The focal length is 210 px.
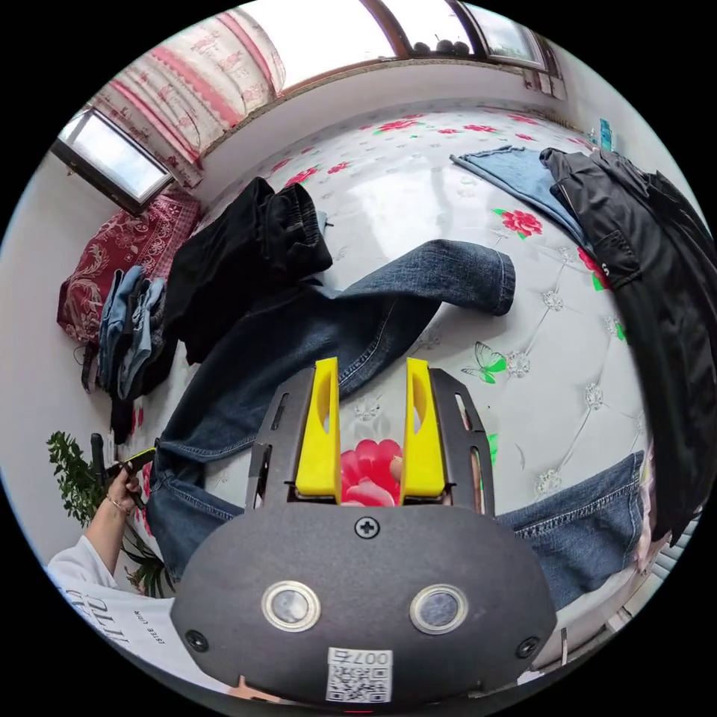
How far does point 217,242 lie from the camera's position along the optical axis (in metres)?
0.259

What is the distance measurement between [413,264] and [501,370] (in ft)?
0.519

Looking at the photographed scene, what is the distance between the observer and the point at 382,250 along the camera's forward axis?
0.326m

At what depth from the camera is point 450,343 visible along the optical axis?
0.244 meters

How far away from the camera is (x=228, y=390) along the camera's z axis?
1.076 ft

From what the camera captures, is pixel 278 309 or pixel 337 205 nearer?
pixel 278 309

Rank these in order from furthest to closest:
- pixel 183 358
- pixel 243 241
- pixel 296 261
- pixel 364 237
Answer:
pixel 183 358 > pixel 364 237 > pixel 296 261 > pixel 243 241

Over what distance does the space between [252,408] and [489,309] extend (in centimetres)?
36.7

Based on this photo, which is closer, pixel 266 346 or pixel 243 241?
pixel 243 241

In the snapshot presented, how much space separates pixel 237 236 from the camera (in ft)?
0.763

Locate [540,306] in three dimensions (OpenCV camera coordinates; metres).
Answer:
(0.241, -0.078, 0.212)

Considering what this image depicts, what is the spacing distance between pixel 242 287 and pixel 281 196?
16.7 centimetres

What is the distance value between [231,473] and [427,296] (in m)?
0.404

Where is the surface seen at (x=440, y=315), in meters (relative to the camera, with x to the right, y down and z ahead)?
(0.105, -0.065, 0.258)

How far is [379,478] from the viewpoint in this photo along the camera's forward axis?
8.83 inches

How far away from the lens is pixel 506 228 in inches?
10.23

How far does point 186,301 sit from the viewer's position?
0.285m

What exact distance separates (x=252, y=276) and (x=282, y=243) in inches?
2.59

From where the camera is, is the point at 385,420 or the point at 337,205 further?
the point at 337,205

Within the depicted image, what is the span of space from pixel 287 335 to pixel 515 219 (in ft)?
1.475

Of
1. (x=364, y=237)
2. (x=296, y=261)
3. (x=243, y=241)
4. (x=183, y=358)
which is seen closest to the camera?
(x=243, y=241)

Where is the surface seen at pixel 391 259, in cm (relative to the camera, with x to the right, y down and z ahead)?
(5.1, -17.1, 31.3)

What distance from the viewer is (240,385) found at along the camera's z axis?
324mm
